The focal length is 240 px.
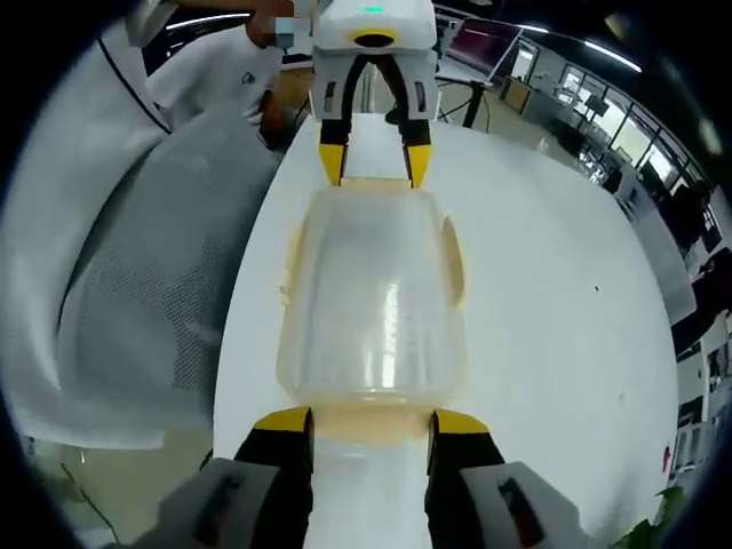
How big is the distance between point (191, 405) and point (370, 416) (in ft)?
0.677

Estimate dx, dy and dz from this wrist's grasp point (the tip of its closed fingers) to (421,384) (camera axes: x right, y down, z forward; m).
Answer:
(0.029, 0.014, 0.037)

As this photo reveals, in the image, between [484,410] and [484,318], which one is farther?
[484,318]

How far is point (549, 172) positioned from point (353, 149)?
0.550 m

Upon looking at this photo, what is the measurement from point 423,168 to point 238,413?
29.1 cm

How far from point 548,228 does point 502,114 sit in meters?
4.031

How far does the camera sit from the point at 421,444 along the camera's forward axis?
0.197 metres

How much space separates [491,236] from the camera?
0.323 metres

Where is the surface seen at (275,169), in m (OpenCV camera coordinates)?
(-0.164, -0.217, 0.371)

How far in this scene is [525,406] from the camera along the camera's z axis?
8.39 inches

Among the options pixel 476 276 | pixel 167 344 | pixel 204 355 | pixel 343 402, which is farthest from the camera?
pixel 476 276

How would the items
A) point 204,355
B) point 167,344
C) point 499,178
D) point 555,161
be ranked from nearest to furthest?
point 167,344
point 204,355
point 499,178
point 555,161

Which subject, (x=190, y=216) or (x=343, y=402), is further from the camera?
(x=190, y=216)

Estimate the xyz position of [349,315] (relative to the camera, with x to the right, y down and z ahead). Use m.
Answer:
(-0.014, 0.019, 0.188)

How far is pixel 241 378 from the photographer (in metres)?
0.214

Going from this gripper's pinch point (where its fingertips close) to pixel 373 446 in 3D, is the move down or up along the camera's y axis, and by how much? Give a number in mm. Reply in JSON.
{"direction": "down", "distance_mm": 93}

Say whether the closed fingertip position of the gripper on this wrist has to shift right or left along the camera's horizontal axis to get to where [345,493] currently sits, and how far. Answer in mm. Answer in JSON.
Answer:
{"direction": "left", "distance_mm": 31}

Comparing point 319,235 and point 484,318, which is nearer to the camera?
point 319,235

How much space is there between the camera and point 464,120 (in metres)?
0.677

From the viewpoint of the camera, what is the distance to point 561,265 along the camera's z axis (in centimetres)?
31.2

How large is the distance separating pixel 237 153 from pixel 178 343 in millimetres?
287

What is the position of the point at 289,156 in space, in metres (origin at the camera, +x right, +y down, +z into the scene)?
(-0.144, -0.253, 0.386)

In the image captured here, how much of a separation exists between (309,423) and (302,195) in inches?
12.79

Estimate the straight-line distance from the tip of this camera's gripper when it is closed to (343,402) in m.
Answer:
0.048

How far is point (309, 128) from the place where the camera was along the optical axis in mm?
445

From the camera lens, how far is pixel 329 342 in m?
0.178

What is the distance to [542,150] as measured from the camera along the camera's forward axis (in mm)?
2249
